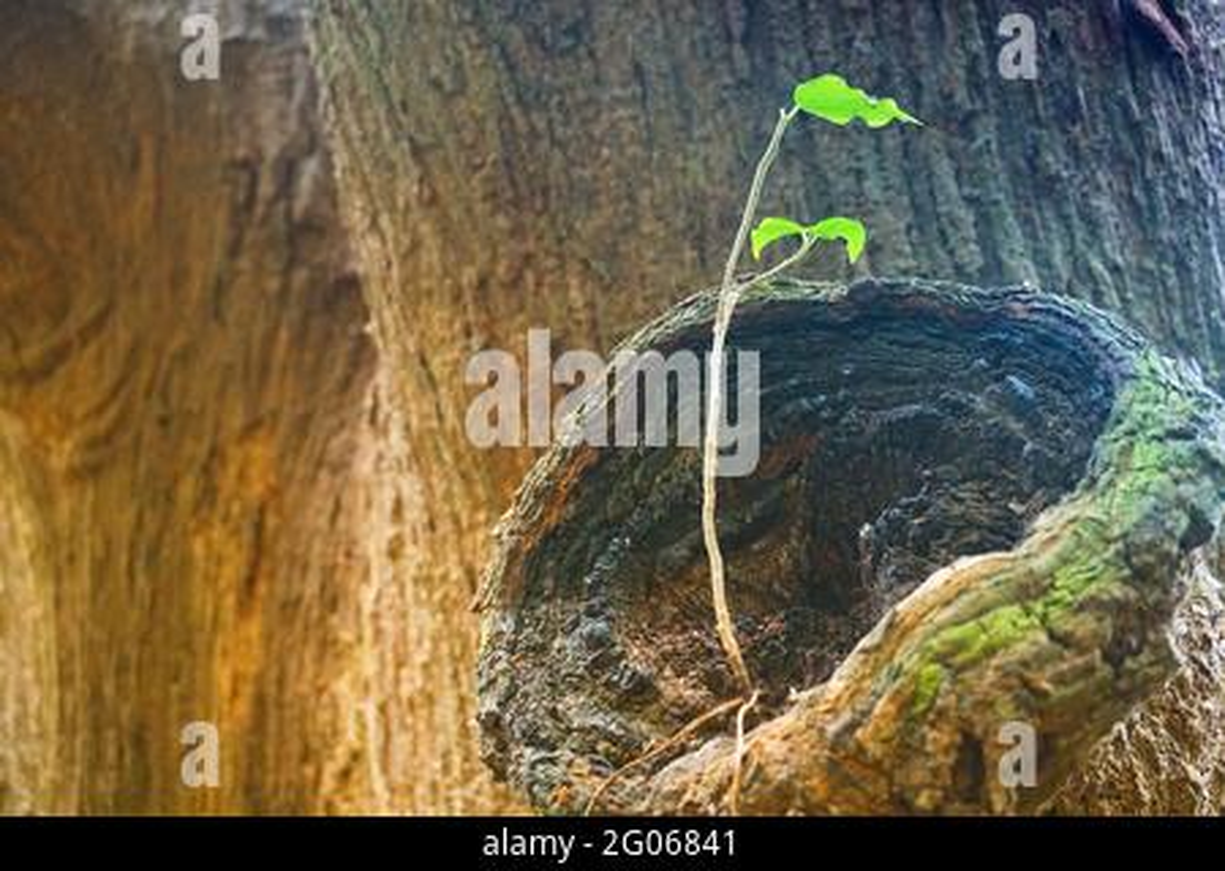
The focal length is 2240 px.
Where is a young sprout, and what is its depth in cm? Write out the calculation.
Pixel: (730, 292)
Edges: (736, 679), (828, 74)
Span in pixels = √((828 − 736)² + (679 − 74)²) = 612 px
Real span ≈ 20.1 cm
Depth = focal length × real span ÷ span in pixels = 2240 × 20.1 ÷ 612 = 73.6 cm
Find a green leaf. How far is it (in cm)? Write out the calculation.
Pixel: (847, 104)
Edges: (796, 91), (918, 121)
Span in pixels = √((918 − 796)² + (121 − 91)²) = 126 px
Real span ≈ 4.1 cm
Depth = focal length × real span ÷ span in pixels = 2240 × 4.1 ÷ 126 = 72.9 cm
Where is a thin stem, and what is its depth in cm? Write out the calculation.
Pixel: (720, 406)
Edges: (736, 679), (779, 112)
Span in pixels = √((779 − 736)² + (679 − 112)²) = 569 px
Real span ≈ 18.7 cm
Depth = focal length × real span ÷ span in pixels = 2240 × 18.7 ÷ 569 = 73.6 cm
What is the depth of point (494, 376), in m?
0.999
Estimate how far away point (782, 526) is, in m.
0.760
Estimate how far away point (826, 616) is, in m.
0.750
